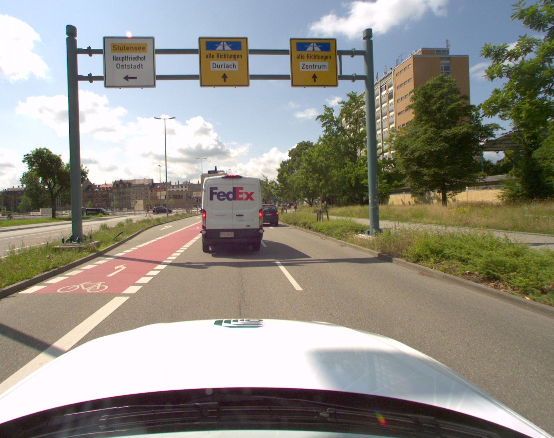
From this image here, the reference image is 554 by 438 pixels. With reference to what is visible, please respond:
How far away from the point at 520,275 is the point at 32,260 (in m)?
9.86

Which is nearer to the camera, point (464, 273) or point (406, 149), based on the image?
point (464, 273)

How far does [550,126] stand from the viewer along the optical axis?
4.99 m

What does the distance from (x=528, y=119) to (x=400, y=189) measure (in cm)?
4435

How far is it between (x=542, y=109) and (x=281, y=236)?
37.8ft

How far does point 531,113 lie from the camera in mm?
4929

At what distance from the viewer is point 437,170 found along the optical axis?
80.7ft

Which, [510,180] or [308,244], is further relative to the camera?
[510,180]

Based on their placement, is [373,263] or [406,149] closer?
[373,263]

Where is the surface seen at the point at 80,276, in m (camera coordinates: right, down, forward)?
(-4.30, 1.25, 6.03)

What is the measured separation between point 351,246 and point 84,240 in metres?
9.36

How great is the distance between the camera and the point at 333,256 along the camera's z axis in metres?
9.32

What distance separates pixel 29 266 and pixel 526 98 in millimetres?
9861

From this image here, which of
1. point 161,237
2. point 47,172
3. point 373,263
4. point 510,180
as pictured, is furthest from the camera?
point 47,172

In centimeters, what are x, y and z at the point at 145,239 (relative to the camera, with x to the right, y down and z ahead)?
(-646, 99, 1383)

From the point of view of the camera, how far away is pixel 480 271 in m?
6.22

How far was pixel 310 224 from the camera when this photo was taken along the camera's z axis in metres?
19.2

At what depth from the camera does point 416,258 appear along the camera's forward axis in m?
8.11

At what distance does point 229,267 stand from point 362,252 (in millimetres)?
4676

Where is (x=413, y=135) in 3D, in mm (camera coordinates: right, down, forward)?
(11458, -7159, 27486)

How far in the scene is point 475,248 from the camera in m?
6.72

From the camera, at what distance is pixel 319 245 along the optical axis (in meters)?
11.8

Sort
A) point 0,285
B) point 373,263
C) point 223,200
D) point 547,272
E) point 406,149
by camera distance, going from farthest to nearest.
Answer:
point 406,149
point 223,200
point 373,263
point 547,272
point 0,285
